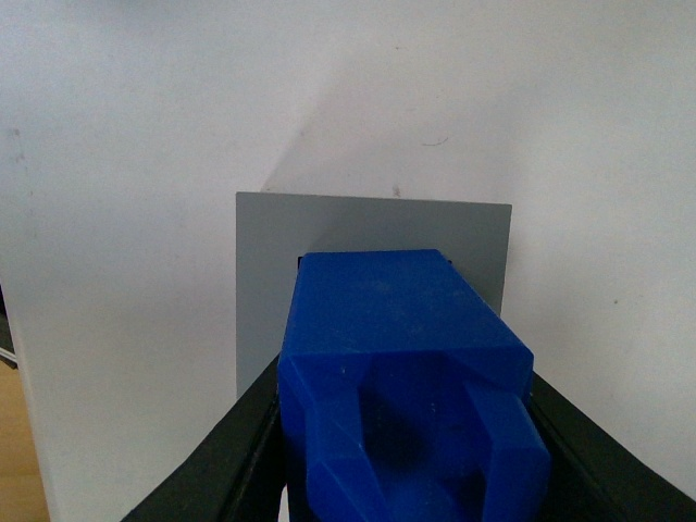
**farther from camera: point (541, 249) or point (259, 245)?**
point (541, 249)

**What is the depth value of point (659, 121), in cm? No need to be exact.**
23

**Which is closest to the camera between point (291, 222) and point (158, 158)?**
point (291, 222)

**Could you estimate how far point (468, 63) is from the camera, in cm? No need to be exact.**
22

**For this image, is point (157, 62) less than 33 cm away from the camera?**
yes

